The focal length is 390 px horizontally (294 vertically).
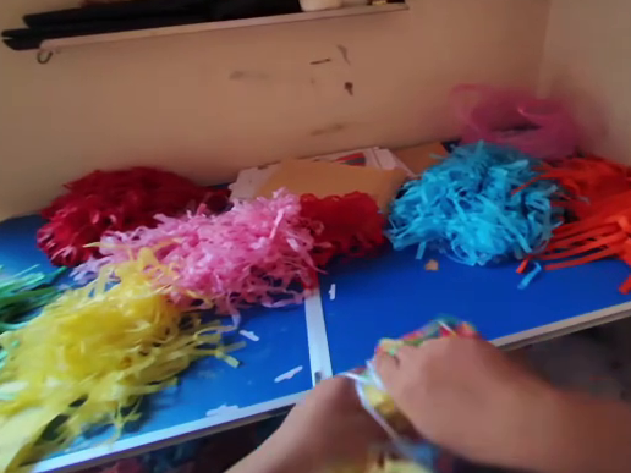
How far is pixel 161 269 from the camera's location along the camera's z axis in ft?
2.083

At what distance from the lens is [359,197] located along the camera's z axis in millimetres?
687

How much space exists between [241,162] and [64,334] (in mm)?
509

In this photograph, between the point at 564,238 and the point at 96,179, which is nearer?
the point at 564,238

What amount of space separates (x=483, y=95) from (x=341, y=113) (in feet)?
0.975

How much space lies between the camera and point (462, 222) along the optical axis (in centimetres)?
55.4

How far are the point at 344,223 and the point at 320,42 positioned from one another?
0.439 meters

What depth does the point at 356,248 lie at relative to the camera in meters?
0.627

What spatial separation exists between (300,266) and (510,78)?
2.197 feet

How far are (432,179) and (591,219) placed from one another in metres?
0.252

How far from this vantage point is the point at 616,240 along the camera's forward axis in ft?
1.614

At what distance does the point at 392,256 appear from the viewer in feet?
1.961

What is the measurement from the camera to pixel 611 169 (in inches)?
21.34

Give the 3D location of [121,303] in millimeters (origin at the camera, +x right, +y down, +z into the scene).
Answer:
(-230, 101, 579)

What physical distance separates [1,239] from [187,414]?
0.607 m

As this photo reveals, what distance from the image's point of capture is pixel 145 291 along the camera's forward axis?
1.941 feet

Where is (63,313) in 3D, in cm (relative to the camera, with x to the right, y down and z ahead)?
(-28.7, 11.1, 57.4)

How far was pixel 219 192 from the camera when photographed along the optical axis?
827 millimetres

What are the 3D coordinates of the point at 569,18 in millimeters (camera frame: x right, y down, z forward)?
(457, -523, 541)
